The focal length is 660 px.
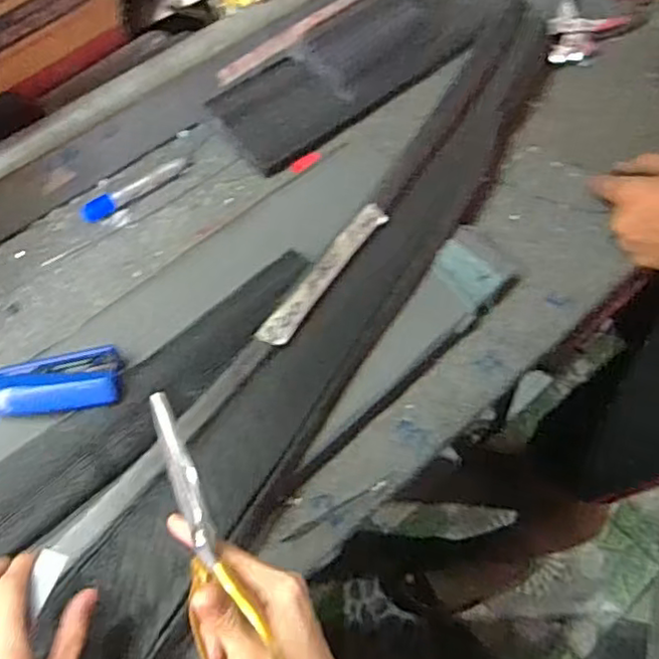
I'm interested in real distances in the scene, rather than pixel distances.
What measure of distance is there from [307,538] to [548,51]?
0.649 meters

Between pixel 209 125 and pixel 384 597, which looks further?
pixel 384 597

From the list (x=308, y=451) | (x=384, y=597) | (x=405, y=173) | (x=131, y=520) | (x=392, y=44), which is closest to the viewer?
(x=131, y=520)

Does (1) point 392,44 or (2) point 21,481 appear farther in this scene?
(1) point 392,44

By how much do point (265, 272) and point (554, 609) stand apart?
1250mm

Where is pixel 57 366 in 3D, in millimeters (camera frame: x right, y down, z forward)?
(-229, 31, 519)

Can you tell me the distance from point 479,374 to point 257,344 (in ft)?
0.692

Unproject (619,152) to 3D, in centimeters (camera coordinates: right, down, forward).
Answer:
(30.8, -19.7, 77.9)

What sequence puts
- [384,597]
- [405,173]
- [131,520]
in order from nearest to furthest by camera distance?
[131,520]
[405,173]
[384,597]

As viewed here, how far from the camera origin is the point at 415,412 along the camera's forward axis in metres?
0.589

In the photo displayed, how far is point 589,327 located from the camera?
1.513 meters

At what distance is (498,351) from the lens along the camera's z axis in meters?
0.628

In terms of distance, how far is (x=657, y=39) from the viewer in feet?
2.814

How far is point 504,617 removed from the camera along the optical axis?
59.00 inches

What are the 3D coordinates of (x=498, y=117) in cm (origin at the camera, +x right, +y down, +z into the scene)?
(17.0, -22.5, 72.1)

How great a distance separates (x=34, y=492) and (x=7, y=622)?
0.153 meters

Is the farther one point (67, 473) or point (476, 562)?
point (476, 562)

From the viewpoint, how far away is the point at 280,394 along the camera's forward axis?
1.762ft

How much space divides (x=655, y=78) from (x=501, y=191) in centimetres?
28.2

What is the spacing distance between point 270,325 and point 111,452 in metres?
0.163

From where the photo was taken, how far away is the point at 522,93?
2.503ft

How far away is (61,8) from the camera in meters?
0.596

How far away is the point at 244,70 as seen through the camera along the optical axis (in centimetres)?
71.7
